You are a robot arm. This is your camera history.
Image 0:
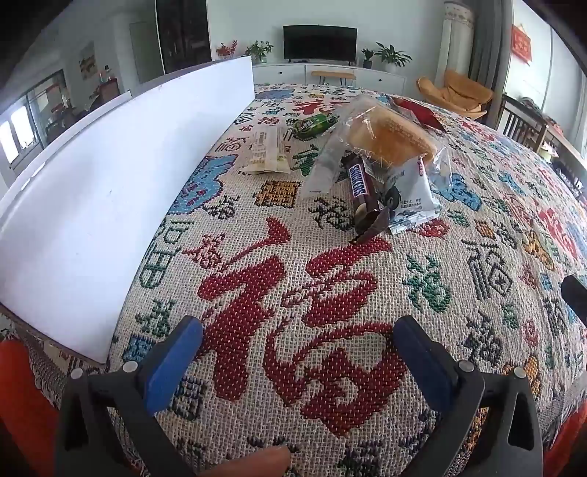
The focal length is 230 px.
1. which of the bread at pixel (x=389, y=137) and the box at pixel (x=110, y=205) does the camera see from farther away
bread
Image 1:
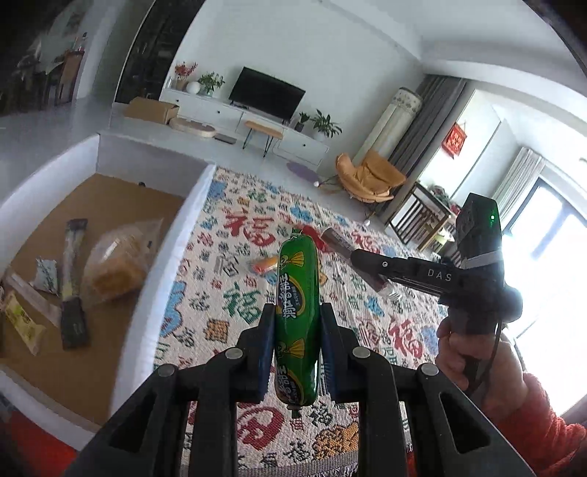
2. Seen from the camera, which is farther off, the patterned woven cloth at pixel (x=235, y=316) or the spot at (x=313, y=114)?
spot at (x=313, y=114)
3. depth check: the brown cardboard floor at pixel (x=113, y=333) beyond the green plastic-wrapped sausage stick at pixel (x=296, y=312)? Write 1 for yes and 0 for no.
1
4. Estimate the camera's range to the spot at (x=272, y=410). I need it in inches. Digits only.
9.4
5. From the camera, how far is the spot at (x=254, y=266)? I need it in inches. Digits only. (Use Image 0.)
5.9
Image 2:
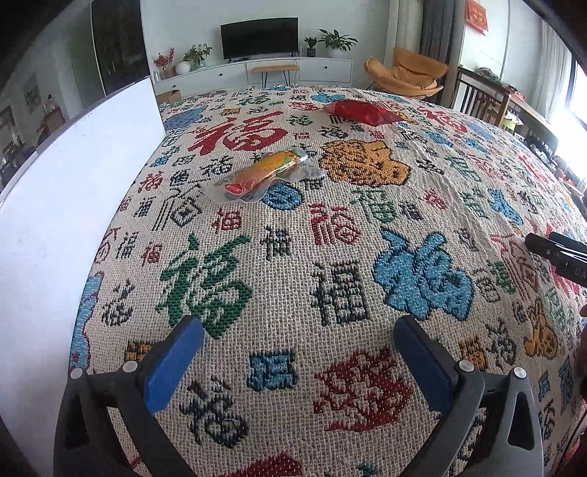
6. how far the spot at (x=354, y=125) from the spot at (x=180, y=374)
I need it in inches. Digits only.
12.6
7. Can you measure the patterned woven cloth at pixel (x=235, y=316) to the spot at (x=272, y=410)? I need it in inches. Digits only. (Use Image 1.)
5.9
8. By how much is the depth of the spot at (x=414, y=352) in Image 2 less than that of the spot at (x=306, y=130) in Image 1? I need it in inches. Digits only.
103.3
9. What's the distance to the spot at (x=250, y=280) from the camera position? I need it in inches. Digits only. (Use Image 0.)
5.6
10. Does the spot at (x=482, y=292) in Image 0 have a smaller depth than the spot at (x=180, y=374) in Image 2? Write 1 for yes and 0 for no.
0
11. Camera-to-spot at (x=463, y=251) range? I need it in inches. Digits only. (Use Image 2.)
5.6
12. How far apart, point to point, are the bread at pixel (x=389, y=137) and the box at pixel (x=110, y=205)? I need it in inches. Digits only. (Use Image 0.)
9.3
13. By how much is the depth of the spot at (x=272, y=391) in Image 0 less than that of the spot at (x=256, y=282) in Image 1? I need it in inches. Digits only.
11.5
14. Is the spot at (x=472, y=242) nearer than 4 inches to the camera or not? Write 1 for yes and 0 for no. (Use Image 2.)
0
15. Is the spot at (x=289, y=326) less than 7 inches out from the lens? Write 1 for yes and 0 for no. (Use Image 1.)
1
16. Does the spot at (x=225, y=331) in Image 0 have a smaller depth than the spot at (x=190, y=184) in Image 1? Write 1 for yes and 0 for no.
1
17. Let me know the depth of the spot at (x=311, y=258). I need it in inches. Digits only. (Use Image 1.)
5.0
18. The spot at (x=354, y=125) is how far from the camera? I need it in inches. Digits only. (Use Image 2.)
10.5
